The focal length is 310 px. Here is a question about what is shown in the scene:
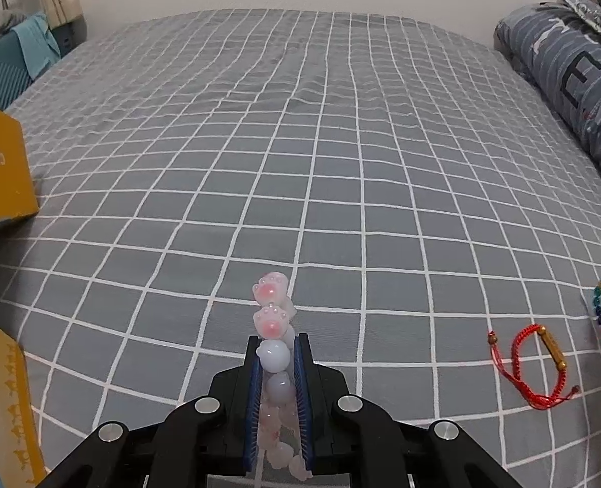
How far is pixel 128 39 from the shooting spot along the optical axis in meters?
0.676

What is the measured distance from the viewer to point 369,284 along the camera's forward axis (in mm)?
216

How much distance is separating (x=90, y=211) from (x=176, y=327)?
17.1 centimetres

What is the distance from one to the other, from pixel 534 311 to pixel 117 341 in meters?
0.318

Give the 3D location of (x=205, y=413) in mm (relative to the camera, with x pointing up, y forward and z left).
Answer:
(-41, 65, 23)

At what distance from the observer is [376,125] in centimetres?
39.3

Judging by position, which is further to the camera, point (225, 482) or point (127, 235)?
point (127, 235)

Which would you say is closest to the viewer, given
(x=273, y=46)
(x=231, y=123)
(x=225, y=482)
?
(x=225, y=482)

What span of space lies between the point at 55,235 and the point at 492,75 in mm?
922

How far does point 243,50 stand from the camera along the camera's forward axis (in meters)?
0.601

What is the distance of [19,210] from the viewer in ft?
0.717

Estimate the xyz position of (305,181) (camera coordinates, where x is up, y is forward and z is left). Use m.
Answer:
(0.060, 0.295, -0.005)

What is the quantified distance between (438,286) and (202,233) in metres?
0.187

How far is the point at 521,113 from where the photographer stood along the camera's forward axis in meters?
0.521

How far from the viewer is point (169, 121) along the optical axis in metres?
0.387

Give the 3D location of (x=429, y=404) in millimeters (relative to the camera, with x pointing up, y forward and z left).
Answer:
(-93, 156, -78)

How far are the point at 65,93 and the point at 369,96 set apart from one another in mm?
676

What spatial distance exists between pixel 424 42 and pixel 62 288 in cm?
90.5

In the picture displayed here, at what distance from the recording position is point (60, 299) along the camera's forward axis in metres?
0.185

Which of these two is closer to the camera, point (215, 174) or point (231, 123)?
point (215, 174)

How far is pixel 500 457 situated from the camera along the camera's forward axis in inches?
5.08

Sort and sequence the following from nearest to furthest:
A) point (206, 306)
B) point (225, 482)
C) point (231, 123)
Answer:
point (225, 482)
point (206, 306)
point (231, 123)

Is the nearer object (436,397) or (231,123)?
(436,397)
